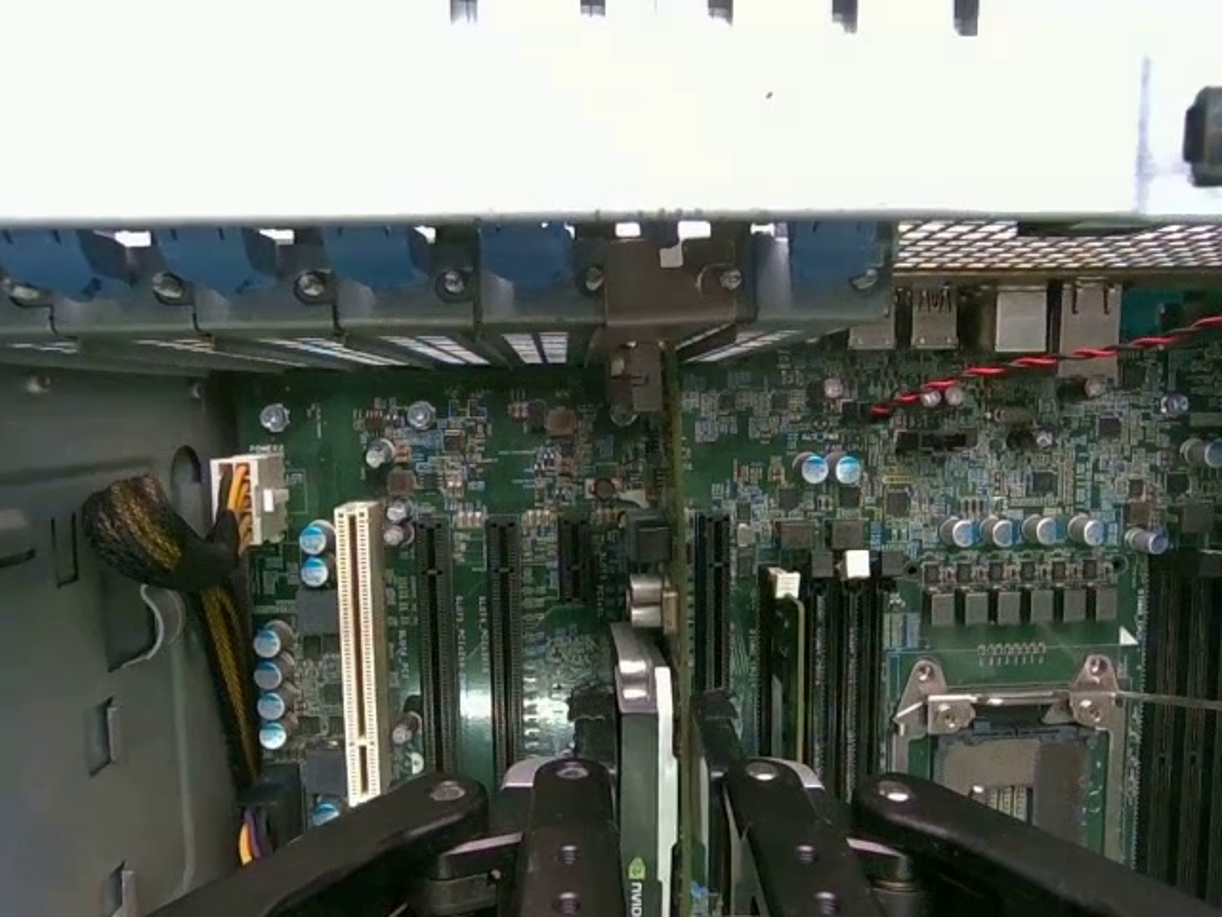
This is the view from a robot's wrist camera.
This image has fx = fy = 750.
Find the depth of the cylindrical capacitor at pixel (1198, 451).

230 millimetres

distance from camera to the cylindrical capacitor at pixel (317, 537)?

212 millimetres

